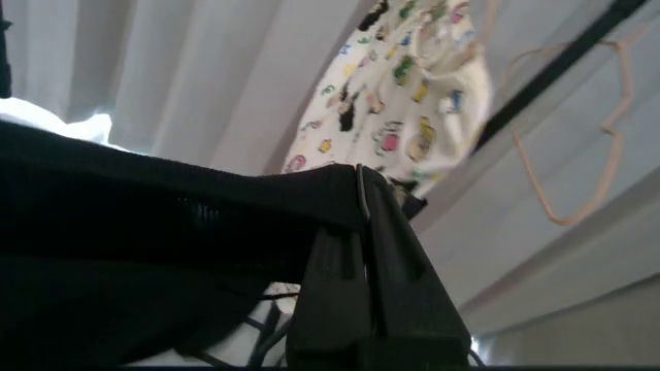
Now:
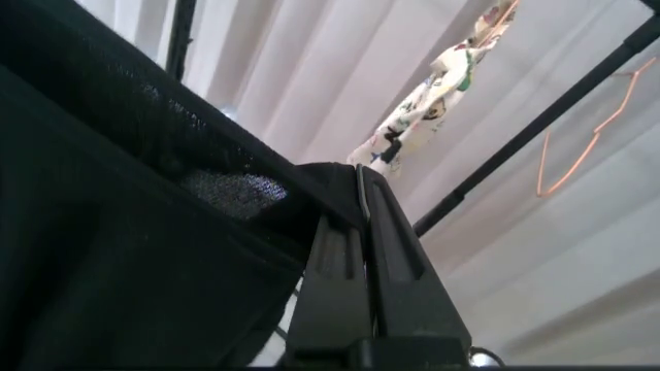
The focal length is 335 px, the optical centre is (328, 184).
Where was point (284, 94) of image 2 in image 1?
[175, 80]
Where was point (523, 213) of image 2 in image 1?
[463, 185]
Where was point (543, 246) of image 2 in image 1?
[483, 214]
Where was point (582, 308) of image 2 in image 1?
[518, 263]
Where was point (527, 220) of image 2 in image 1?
[467, 191]
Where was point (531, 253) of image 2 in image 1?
[472, 221]
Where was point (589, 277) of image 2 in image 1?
[524, 235]
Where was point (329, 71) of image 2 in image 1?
[229, 48]
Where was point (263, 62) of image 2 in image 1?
[139, 41]
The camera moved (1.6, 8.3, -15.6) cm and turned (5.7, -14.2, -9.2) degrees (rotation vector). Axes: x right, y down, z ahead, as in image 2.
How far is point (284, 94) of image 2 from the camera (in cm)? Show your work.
Match in image 1: (175, 80)
Lens distortion: small
Without the rotation = (175, 80) rotated by (-5.7, 14.2, 9.2) degrees = (283, 107)
Disparity in y = 107 - 94 = 13 px
Pixels from centre = 107 - 184 = -77 px
Depth = (focal length × move down - pixels from centre × move ahead) / disparity = (335 × 8.3 - (-77) × (-15.6)) / 13 = (2780.5 - 1201.2) / 13 = 1579.3 / 13 = 121.5 cm
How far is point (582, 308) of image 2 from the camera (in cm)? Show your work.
Match in image 1: (518, 263)
Lens distortion: small
Without the rotation = (518, 263) rotated by (-5.7, 14.2, 9.2) degrees = (636, 364)
Disparity in y = 364 - 308 = 56 px
Pixels from centre = 364 - 184 = 180 px
Depth = (focal length × move down - pixels from centre × move ahead) / disparity = (335 × 8.3 - 180 × (-15.6)) / 56 = (2780.5 - (-2808)) / 56 = 5588.5 / 56 = 99.8 cm
